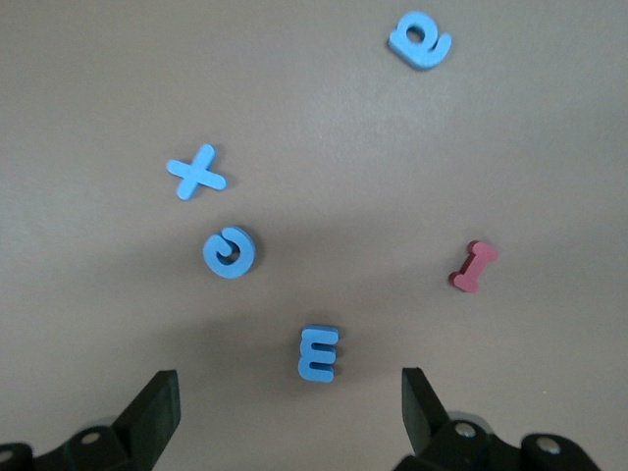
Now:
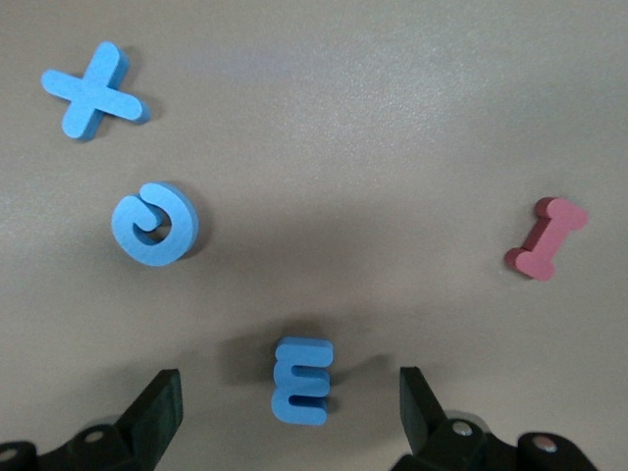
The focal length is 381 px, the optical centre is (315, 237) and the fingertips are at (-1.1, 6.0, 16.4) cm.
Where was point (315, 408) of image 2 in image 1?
[326, 371]
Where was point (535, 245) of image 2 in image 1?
[466, 270]
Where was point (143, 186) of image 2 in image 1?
[224, 229]
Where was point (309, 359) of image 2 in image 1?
[323, 339]
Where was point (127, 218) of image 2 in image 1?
[213, 248]
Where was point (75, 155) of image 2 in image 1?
[181, 208]
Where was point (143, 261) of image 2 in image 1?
[221, 275]
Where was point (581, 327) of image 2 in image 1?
[498, 323]
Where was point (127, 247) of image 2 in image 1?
[211, 266]
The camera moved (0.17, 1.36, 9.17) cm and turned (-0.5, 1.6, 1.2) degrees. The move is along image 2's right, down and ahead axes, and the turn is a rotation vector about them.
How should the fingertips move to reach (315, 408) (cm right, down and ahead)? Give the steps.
Same point in image 1: (326, 371)
Lens distortion: small
Without the rotation = (326, 371) rotated by (0.5, -1.6, -1.2) degrees = (318, 367)
Shift in y = 367 − 408 = -41 px
Pixels from centre = 367 − 237 = 130 px
Depth = (focal length × move down − pixels from centre × move ahead) / shift = (381 × 1.36 − 130 × 9.17) / (-41) = (518.16 − 1192.1) / (-41) = -673.94 / (-41) = 16.4 cm
Right of the camera = (x − centre x) × depth / focal length = (315 − 315) × 16.4 / 381 = 0.0 cm
Down from the camera = (y − centre y) × depth / focal length = (408 − 237) × 16.4 / 381 = 7.4 cm
Offset = (right, down, depth) − fingertips = (0.0, 7.4, 16.4) − (-1.1, 6.0, 16.4) = (1.1, 1.4, 0.0) cm
Would closing now pinch that exact spot? maybe
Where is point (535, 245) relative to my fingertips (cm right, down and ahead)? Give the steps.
Same point in image 1: (466, 270)
Lens distortion: small
Without the rotation = (466, 270) rotated by (0.5, -1.6, -1.2) degrees = (454, 263)
Shift in x = 454 − 535 = -81 px
Pixels from centre = 454 − 315 = 139 px
Depth = (focal length × move right − pixels from centre × move ahead) / shift = (381 × 0.17 − 139 × 9.17) / (-81) = (64.77 − 1274.63) / (-81) = -1209.86 / (-81) = 14.9 cm
Right of the camera = (x − centre x) × depth / focal length = (535 − 315) × 14.9 / 381 = 8.6 cm
Down from the camera = (y − centre y) × depth / focal length = (245 − 237) × 14.9 / 381 = 0.3 cm
Offset = (right, down, depth) − fingertips = (8.6, 0.3, 14.9) − (-1.1, 6.0, 16.4) = (9.7, -5.7, -1.5) cm
Would closing now pinch that exact spot? no
